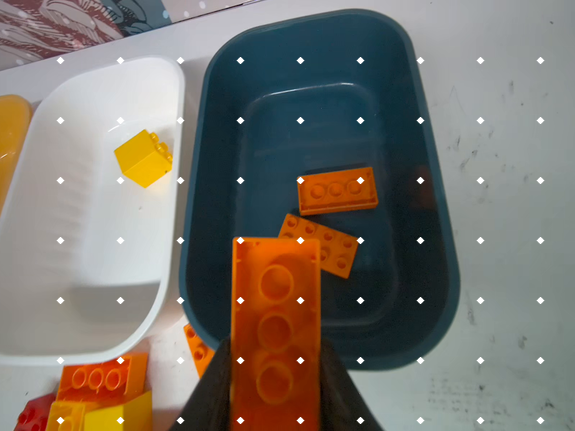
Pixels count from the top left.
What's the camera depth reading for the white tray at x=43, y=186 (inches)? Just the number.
8.6
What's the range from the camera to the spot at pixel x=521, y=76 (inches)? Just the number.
9.1
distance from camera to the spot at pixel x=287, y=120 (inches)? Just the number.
9.8
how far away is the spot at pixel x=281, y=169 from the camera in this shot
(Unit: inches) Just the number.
9.2
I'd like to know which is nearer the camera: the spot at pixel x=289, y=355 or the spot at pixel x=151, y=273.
spot at pixel x=289, y=355
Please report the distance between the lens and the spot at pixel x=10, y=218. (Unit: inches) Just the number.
7.6
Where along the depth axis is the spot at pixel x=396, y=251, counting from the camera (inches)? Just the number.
7.7
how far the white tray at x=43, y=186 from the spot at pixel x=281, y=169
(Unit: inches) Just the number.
9.0
